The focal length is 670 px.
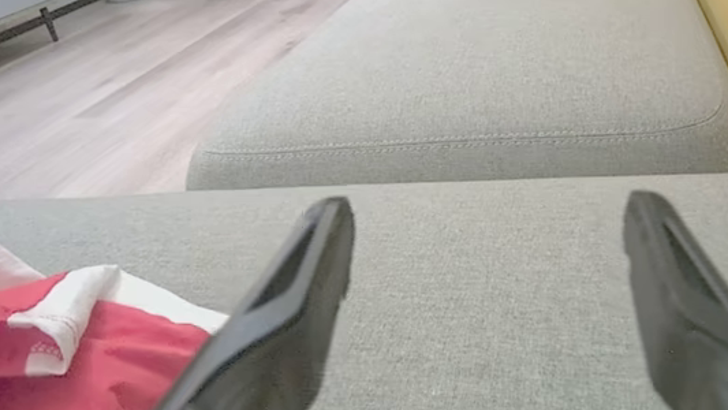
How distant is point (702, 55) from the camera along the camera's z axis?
24.82 inches

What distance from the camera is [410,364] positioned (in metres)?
0.29

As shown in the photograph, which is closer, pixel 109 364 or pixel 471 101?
pixel 109 364

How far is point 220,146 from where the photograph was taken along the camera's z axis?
69.6 cm

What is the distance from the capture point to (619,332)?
277mm

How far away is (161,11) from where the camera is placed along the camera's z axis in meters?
3.14

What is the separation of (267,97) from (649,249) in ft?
2.18

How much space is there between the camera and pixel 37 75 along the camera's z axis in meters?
2.48

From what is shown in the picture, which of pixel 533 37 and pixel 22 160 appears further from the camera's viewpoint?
pixel 22 160

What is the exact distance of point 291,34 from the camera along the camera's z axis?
2.35 metres

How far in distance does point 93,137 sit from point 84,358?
5.486ft

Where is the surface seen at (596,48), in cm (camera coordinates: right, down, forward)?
(23.4, -15.9, 64.8)

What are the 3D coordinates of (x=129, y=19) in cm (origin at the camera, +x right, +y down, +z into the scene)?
(-101.3, -81.4, 309.7)

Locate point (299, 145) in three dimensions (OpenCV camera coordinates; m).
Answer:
(-0.059, -0.057, 0.657)

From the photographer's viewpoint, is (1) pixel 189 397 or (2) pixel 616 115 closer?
(1) pixel 189 397

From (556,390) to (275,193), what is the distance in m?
0.30

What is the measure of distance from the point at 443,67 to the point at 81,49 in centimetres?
237.9

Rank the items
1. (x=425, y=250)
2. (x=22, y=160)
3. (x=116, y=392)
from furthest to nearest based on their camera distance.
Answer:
(x=22, y=160)
(x=425, y=250)
(x=116, y=392)

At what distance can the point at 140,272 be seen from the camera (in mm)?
418

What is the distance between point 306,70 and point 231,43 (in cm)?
172.5

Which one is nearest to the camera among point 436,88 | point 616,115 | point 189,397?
point 189,397

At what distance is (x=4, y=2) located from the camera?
2678 mm

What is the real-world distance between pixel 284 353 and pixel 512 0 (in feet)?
2.66
